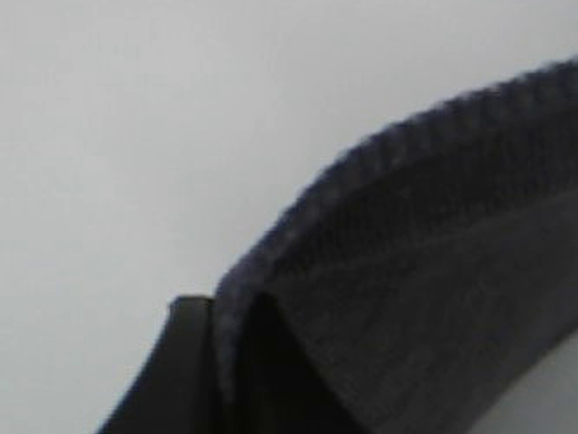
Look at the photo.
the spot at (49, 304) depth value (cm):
41.5
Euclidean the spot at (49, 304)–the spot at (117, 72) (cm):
13.2
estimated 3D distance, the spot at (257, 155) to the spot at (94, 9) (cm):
15.3
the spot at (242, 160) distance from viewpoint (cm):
41.7
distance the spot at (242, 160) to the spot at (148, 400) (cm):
33.0
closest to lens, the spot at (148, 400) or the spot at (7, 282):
spot at (148, 400)
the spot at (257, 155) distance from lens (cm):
41.7
